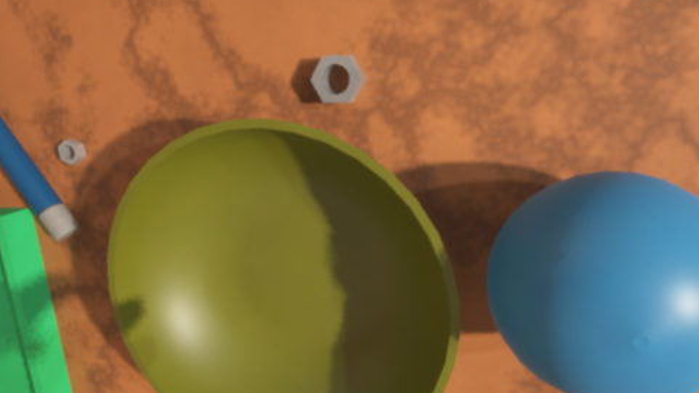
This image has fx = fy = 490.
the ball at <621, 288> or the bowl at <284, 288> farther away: The bowl
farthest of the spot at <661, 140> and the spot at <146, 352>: The spot at <146, 352>
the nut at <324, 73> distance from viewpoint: 17.9 cm
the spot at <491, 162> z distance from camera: 17.7 cm
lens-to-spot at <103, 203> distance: 22.2 cm
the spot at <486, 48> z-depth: 16.9 cm
